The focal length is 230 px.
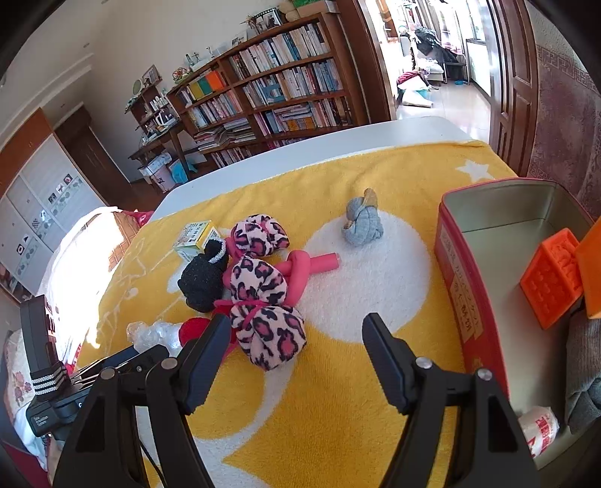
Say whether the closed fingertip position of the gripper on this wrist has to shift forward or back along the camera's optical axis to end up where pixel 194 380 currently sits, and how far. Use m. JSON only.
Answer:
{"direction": "back", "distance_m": 0.062}

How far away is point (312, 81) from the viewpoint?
1.10 m

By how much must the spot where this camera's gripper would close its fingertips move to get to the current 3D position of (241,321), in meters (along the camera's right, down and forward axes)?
(-0.042, 0.012, 0.033)

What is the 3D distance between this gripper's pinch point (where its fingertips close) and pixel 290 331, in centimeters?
3.6

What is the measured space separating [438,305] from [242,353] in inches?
6.94

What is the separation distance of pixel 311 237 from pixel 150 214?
4.243 ft

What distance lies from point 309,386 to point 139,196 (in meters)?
4.31

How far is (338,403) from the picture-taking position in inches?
5.51

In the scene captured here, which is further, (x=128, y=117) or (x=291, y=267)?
(x=128, y=117)

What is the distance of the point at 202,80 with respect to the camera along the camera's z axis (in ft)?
4.52

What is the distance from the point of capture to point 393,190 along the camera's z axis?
266 millimetres

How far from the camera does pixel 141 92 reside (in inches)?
65.11

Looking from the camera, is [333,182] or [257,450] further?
[333,182]

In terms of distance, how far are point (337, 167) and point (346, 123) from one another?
1192mm

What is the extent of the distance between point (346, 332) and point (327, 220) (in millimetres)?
142

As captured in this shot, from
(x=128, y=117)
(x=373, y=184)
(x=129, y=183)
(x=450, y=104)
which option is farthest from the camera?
(x=129, y=183)

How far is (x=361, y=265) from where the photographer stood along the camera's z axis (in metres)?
0.21

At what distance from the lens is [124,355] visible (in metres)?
0.21

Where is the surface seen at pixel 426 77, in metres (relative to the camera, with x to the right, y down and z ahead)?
(1.994, -2.724, 2.290)

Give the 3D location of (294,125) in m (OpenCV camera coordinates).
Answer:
(-0.010, -0.926, 1.451)

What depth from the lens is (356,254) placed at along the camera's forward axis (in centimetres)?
22.4

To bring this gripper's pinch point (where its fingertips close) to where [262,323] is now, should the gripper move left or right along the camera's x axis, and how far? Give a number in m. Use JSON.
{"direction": "left", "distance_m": 0.025}

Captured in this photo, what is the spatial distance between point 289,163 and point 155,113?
98.67 inches

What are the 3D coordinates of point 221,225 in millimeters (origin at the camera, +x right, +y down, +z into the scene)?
(-119, -48, 350)

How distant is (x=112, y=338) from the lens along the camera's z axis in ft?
0.89

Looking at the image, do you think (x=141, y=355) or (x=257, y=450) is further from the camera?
(x=141, y=355)

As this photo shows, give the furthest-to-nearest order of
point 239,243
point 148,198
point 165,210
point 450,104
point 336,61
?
point 148,198
point 450,104
point 336,61
point 165,210
point 239,243
